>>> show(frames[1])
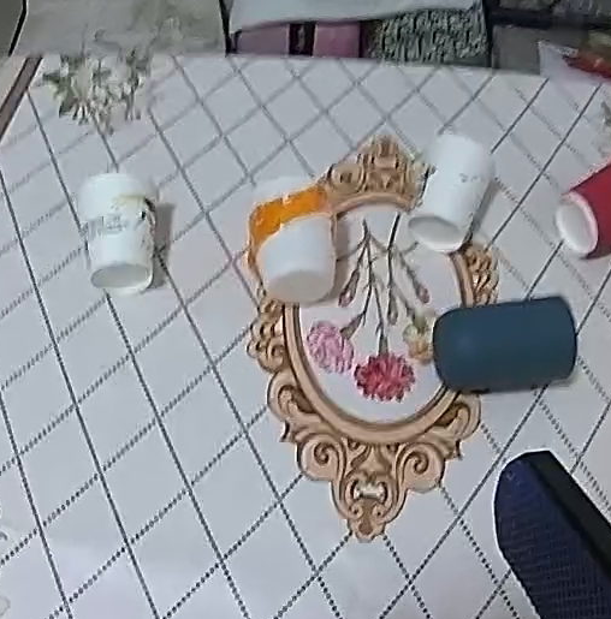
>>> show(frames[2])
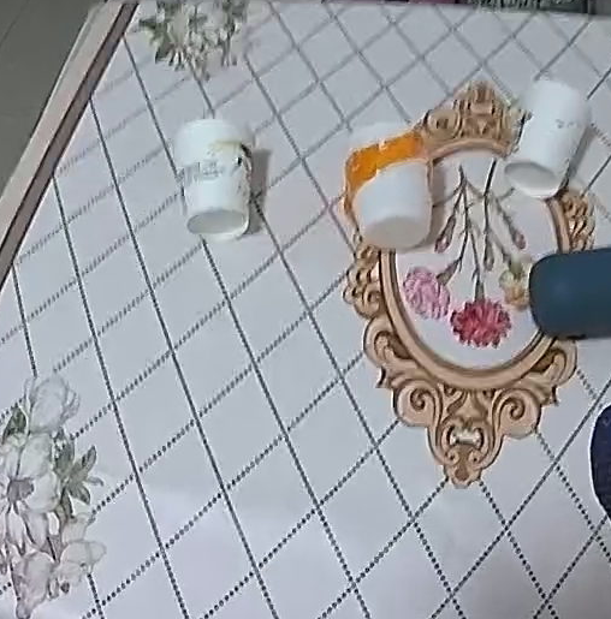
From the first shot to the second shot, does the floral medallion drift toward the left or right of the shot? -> Right.
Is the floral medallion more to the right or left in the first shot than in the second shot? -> Left.
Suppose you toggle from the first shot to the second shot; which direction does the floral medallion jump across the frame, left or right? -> Right.
